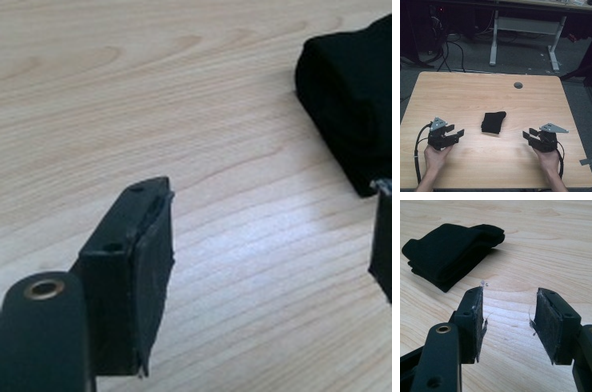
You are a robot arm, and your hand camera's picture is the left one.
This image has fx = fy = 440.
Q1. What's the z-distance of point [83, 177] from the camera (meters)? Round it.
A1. ~0.19 meters.

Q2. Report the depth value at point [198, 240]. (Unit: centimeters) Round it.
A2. ~18 centimeters.

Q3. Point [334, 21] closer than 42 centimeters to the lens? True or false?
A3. True.

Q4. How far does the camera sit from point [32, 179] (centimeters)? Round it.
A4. ~18 centimeters.

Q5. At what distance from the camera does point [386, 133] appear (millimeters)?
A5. ~180 millimeters.

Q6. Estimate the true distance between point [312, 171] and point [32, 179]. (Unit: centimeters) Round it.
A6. ~13 centimeters.

